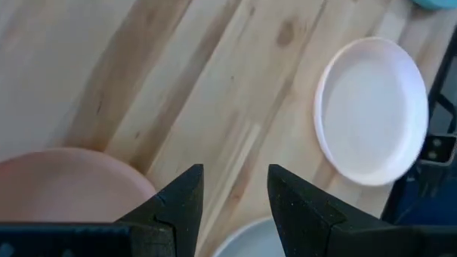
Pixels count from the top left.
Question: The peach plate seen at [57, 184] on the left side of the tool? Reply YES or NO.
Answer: YES

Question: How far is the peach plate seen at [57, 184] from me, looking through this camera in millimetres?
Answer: 213 millimeters

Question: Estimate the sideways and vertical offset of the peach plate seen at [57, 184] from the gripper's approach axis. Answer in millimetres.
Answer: 151 millimeters to the left and 59 millimeters down

